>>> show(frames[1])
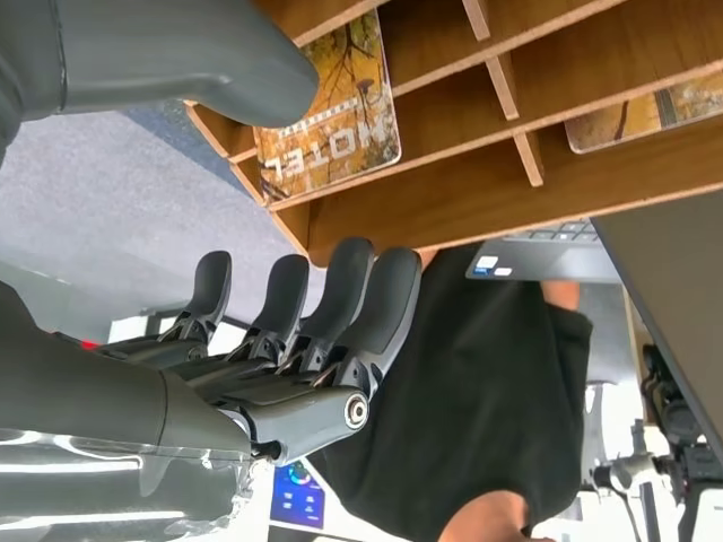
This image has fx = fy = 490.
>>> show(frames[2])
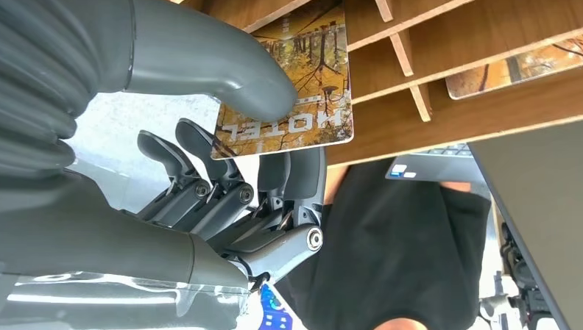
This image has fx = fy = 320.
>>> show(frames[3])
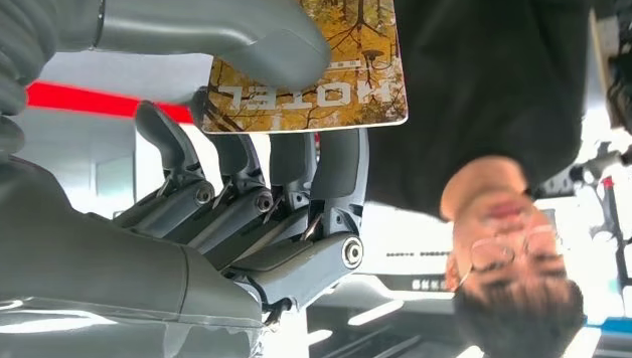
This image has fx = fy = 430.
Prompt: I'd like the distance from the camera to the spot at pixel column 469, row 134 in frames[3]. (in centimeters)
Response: 64.4

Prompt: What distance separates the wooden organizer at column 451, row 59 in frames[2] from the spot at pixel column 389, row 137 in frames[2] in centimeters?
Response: 4.5

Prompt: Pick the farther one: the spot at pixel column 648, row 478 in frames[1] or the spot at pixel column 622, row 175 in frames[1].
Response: spot at pixel column 648, row 478 in frames[1]

